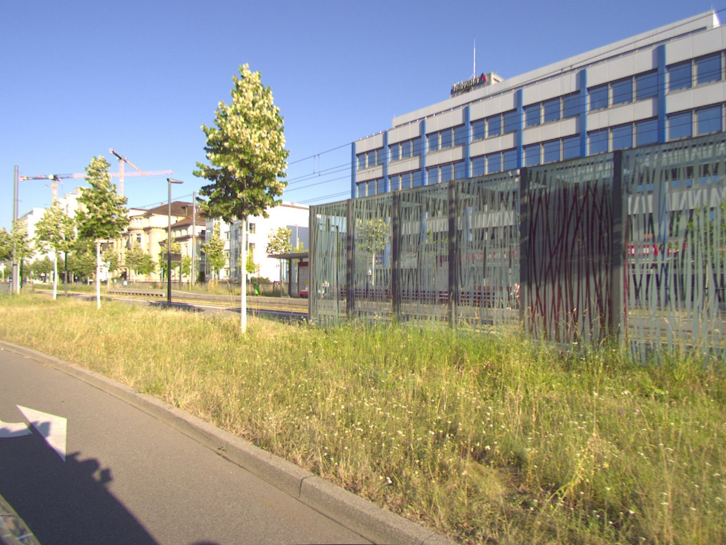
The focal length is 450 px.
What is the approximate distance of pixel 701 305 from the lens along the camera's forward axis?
515 cm

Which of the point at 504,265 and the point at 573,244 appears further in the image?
the point at 504,265

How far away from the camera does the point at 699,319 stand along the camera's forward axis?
16.7 feet

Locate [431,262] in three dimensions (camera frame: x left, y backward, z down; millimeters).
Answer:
(-1145, -7697, -157)

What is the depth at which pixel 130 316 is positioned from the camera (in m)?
14.3

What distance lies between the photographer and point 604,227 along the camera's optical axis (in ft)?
19.6

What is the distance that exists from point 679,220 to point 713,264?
0.59m

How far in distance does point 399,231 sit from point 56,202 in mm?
23150

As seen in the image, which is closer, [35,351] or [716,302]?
[716,302]

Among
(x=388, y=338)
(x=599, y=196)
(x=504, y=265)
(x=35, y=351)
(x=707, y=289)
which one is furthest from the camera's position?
(x=35, y=351)

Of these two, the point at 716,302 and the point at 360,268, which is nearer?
the point at 716,302

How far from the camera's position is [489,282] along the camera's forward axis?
6.83 meters

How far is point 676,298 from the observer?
527 cm

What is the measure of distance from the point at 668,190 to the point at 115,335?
34.6ft

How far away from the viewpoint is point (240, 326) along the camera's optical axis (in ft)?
31.2

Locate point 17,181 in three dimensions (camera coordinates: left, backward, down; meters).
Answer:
(26.24, -33.39, -6.69)

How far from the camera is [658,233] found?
5.50 meters

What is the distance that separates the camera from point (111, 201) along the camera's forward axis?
16.3 m

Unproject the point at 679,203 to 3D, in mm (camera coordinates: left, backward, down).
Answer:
(-3534, -5202, -746)

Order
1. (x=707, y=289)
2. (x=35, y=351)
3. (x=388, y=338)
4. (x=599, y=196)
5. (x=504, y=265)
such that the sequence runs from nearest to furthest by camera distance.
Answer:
(x=707, y=289) < (x=599, y=196) < (x=504, y=265) < (x=388, y=338) < (x=35, y=351)

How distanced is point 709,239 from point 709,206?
0.34 metres

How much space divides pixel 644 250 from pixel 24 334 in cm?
1232

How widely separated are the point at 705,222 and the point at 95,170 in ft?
58.7
